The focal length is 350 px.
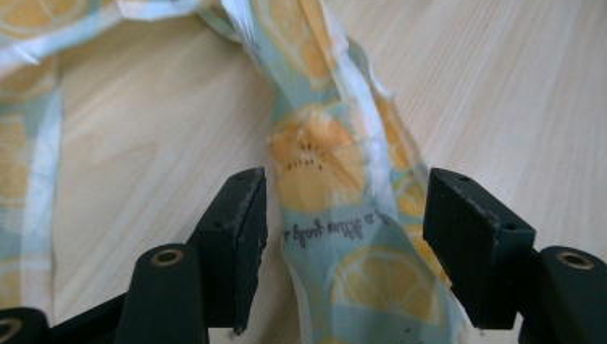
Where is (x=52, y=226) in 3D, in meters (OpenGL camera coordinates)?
(-0.083, -0.018, -0.118)

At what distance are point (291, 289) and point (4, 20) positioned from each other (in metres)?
0.14

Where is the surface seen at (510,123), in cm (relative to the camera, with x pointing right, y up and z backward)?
(9.1, 2.1, -15.0)

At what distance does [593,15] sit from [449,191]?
0.18 metres

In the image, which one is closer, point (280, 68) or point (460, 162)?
point (280, 68)

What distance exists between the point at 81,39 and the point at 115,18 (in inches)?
0.58

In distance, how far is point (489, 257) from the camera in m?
0.07

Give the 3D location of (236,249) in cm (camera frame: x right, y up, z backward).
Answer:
(-1.3, -1.5, -6.9)

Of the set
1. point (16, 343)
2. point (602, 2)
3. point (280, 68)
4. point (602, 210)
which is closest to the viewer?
point (16, 343)

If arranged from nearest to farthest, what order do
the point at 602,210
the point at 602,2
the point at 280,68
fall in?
the point at 280,68, the point at 602,210, the point at 602,2

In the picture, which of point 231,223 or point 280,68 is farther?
point 280,68

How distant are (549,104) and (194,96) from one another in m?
0.16

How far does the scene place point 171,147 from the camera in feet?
0.43

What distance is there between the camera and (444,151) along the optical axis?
0.465 feet

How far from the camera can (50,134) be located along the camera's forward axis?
129mm

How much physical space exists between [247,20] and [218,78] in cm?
2.7

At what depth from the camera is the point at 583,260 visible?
0.06 m

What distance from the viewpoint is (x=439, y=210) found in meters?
0.09

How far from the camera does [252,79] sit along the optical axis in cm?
14.7

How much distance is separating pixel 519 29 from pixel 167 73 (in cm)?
17.2

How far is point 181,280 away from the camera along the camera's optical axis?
0.06 m

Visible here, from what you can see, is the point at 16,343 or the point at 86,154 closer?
the point at 16,343

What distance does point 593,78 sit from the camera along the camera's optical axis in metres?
0.17
